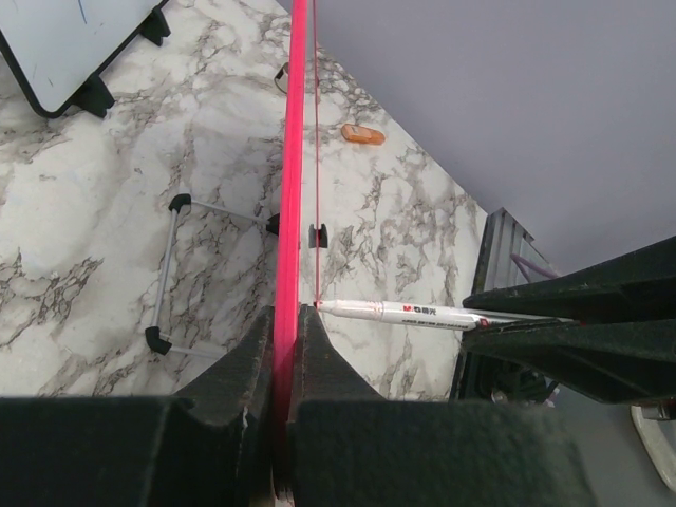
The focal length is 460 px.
Say the depth of the table at (18,232). Roughly is fine.
=> Approximately 326 millimetres.
the depth at the spot at (116,275)? Roughly is fine.
=> Maybe 359 millimetres.
Estimate the distance between the camera and the spot at (416,355). Roughly is fine.
=> Roughly 538 millimetres.
How much distance lies between the table at (18,232) and the spot at (116,275), point to point? Roughly is fine.
=> Estimated: 76 millimetres.
